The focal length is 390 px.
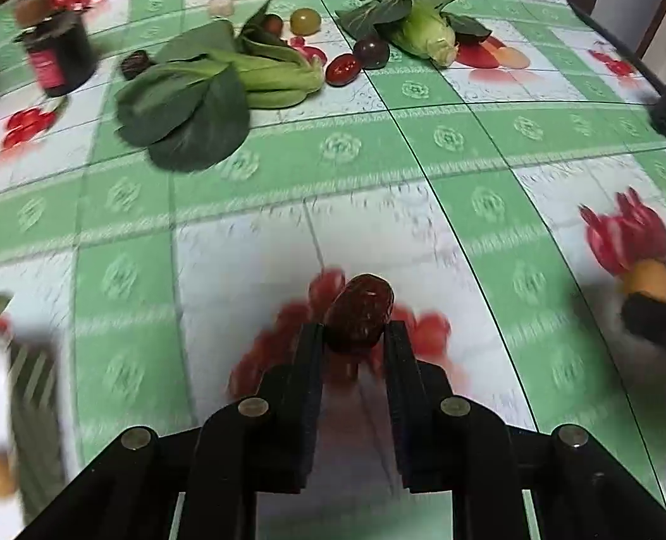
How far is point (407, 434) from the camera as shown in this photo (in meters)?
0.08

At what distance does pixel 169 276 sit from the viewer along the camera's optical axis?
17.2cm

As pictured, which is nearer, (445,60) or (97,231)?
(97,231)

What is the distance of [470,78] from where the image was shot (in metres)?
0.26

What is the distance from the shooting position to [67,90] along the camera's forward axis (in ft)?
0.78

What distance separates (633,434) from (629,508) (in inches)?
5.60

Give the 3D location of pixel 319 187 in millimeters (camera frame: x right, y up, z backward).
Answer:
(-7, 43, -199)

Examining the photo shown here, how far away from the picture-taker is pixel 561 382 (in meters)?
0.15

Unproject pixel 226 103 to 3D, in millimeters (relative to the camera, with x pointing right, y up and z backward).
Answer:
(-60, 91, -196)

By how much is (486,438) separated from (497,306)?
0.11m

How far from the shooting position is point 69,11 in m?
0.21

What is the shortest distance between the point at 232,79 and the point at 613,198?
0.830 feet

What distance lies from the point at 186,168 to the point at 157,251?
2.10 inches

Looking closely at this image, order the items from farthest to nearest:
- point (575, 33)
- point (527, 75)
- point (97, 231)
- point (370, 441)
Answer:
point (575, 33) > point (527, 75) > point (97, 231) > point (370, 441)

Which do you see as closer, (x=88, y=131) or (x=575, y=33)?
(x=88, y=131)

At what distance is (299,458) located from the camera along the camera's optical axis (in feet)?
0.24

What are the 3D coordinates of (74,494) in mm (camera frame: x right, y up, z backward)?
(-49, -44, -52)

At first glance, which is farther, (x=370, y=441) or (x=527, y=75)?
(x=527, y=75)

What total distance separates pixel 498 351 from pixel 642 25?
1.63m

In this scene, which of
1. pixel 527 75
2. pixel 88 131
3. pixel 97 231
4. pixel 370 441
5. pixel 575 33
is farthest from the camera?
pixel 575 33

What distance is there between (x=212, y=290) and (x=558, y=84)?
31.9 cm

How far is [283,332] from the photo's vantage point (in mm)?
163

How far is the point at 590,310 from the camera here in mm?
171
